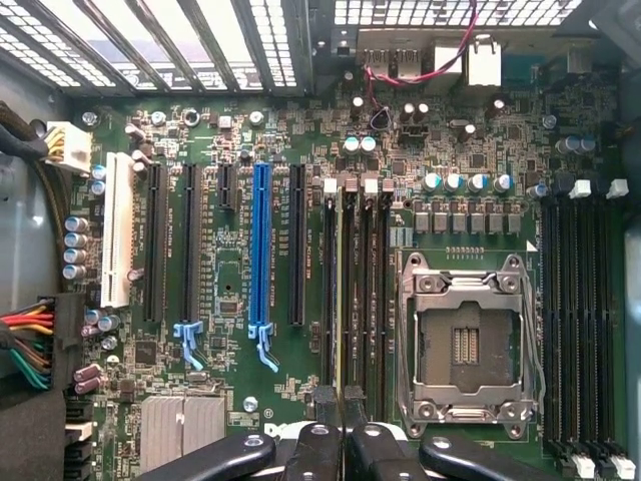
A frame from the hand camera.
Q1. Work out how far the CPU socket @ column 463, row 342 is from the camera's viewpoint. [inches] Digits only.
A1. 8.7

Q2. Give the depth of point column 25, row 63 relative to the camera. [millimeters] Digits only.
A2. 195

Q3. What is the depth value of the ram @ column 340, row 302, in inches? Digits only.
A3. 8.7

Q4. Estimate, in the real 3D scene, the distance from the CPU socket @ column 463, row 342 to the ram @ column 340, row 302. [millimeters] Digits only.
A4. 73

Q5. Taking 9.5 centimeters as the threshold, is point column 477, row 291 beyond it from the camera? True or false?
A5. True

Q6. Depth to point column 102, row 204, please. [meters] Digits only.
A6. 0.228

